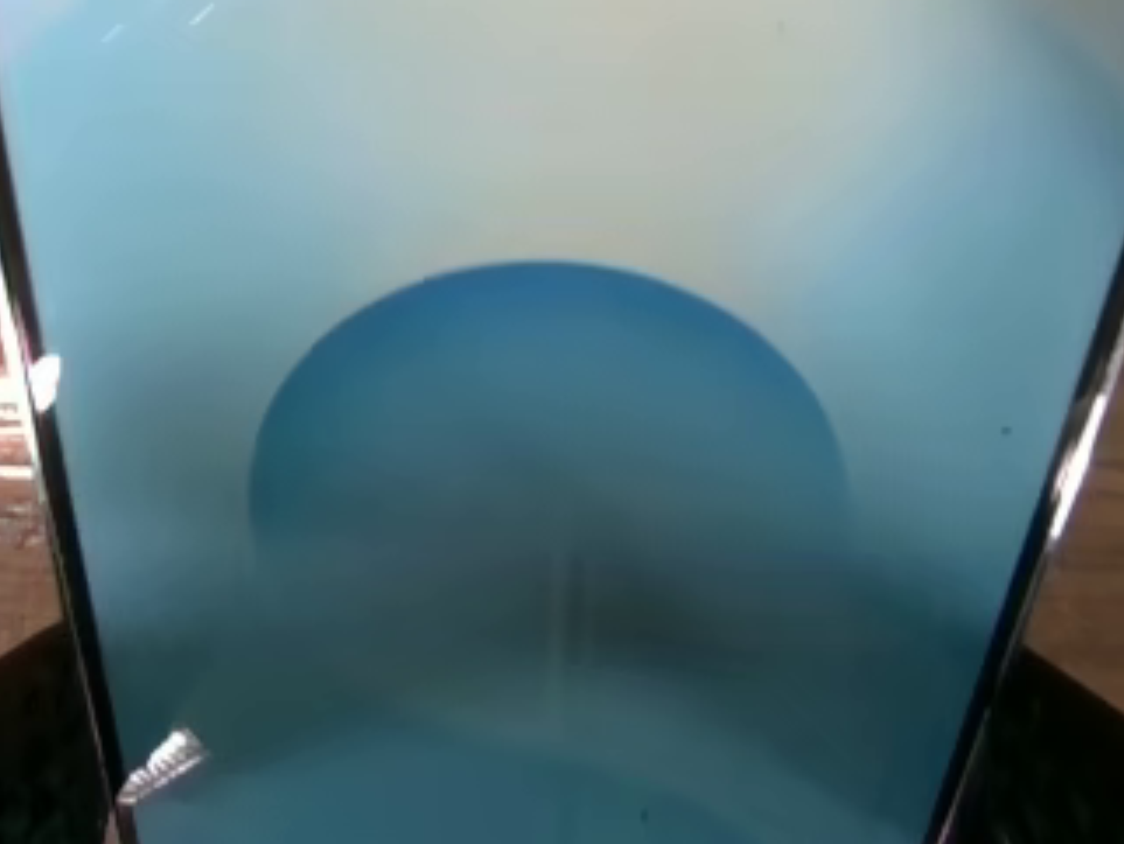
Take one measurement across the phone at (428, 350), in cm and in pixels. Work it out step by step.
Real span ~ 7.2 cm
Edges: (5, 335), (1111, 376)
Apparent span = sqrt((1111 - 5)**2 + (376 - 335)**2) = 1107 px
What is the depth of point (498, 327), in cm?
7.3
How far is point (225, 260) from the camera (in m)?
0.071
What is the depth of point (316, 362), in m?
0.074
